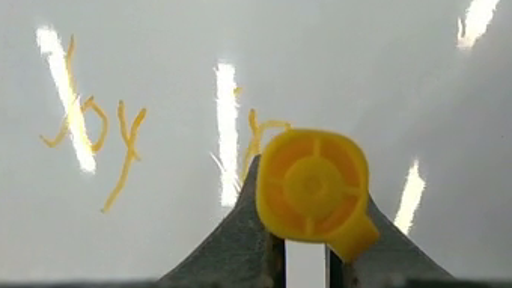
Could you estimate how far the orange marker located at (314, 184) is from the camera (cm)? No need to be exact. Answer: 8cm.
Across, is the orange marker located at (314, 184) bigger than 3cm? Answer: No.
